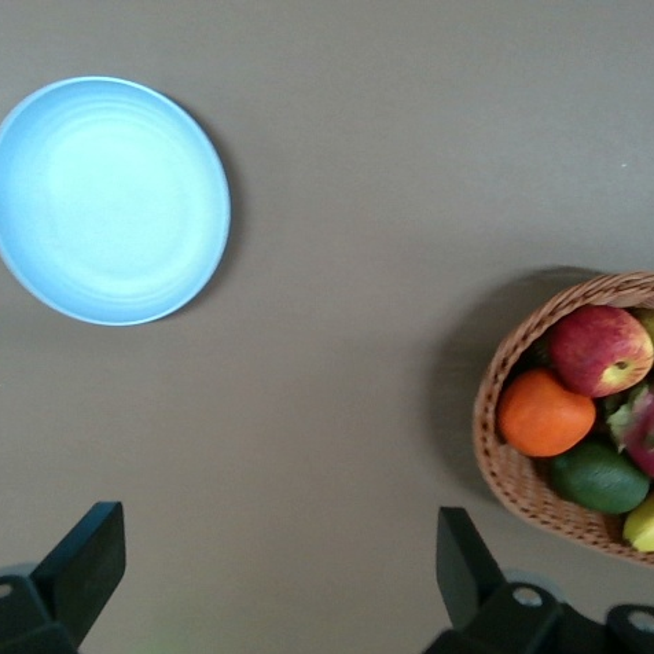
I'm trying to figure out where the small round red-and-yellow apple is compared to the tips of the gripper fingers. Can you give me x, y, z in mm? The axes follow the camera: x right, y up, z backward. (227, 49, -234)
